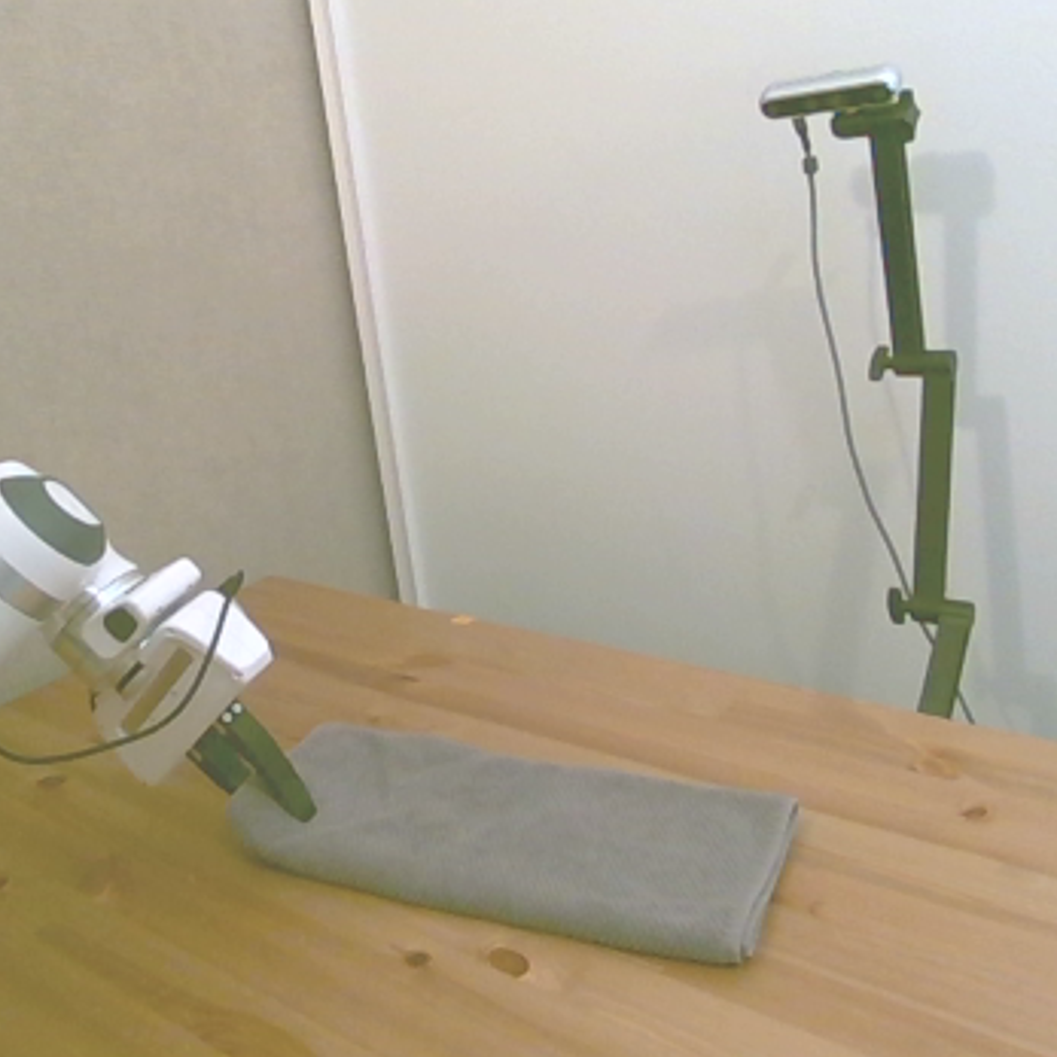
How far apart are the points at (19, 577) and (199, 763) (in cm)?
21.9
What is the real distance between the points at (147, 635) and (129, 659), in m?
0.042
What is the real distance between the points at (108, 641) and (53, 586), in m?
0.077
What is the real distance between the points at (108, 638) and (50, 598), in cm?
6.7
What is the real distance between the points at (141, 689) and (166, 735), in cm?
4.0
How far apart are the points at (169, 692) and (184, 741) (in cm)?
4.4
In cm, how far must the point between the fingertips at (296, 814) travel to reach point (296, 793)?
2.5
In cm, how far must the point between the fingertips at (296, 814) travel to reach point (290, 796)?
2.7
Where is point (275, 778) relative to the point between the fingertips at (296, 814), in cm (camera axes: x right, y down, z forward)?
-1.3, -3.3, -2.1
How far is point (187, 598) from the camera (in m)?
0.862
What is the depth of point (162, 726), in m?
0.907
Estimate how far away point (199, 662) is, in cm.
85.2
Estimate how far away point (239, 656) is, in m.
0.836
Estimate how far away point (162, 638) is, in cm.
85.1
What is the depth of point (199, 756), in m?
0.912
